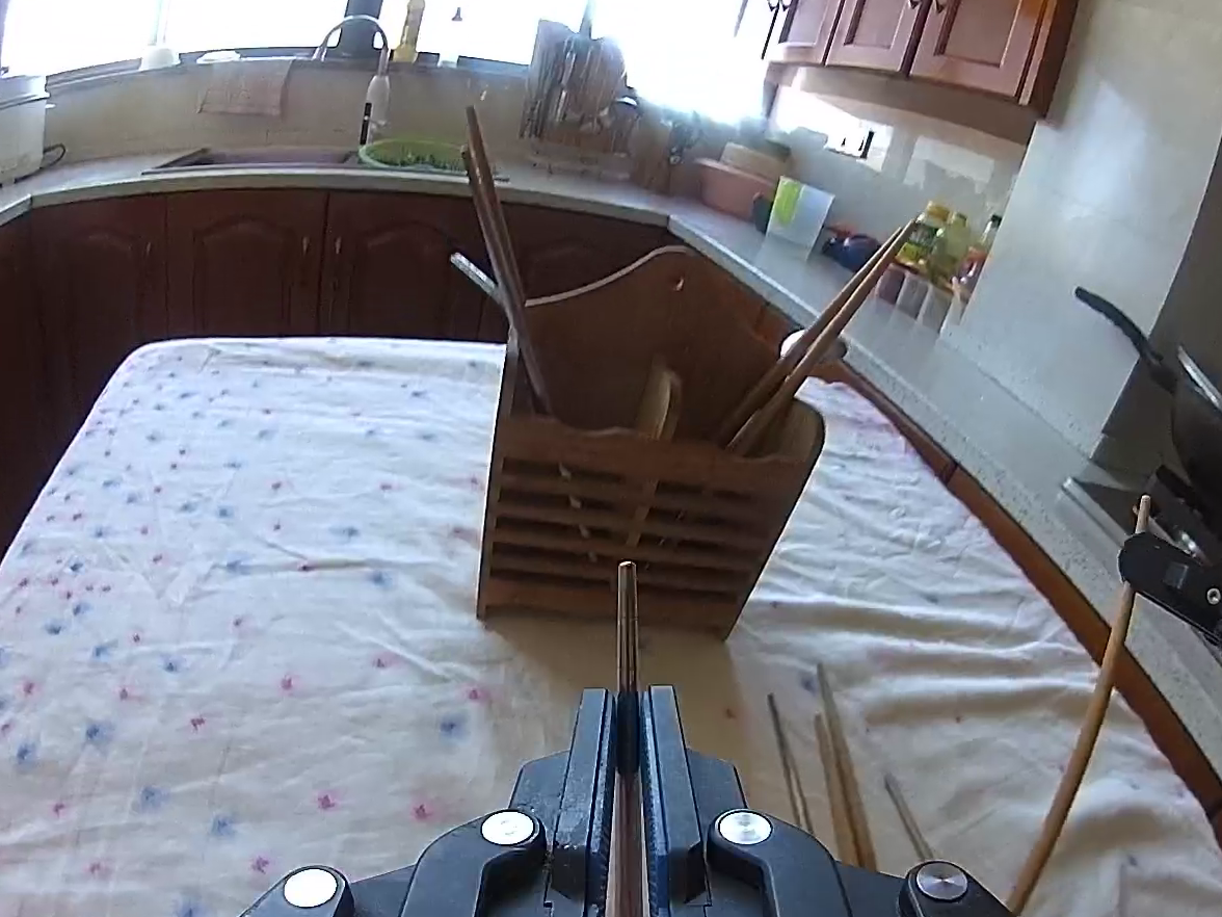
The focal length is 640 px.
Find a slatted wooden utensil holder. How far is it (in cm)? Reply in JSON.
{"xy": [584, 495], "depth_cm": 28.4}
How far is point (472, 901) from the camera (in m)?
0.06
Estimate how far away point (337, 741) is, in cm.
24.3
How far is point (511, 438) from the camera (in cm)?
26.3
